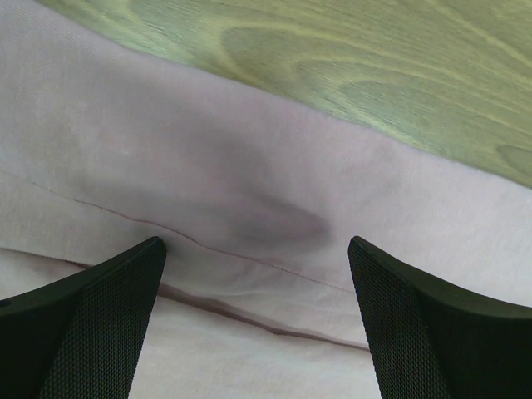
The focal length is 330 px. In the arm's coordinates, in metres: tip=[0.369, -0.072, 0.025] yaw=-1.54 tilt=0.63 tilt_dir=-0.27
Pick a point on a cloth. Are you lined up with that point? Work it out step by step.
Cloth: pixel (128, 147)
Where the gripper would land if lowered straight down: (250, 235)
Error right in the picture ~ -0.052 m
Error up in the picture ~ 0.045 m
Picture right, in the arm's axes = (cos(yaw), sin(yaw)) = (cos(-1.54), sin(-1.54)) = (0.031, -1.000)
Picture up, in the arm's axes = (-sin(yaw), cos(yaw)) = (1.000, 0.031)
Move = error right * picture right + error up * picture up = -0.052 * (0.031, -1.000) + 0.045 * (1.000, 0.031) = (0.043, 0.053) m
New position = tip + move = (0.369, -0.072) + (0.043, 0.053) = (0.412, -0.019) m
Distance to move = sqrt(0.043**2 + 0.053**2) = 0.068 m
Lined up (within 0.02 m)? 0.068 >= 0.02, so no
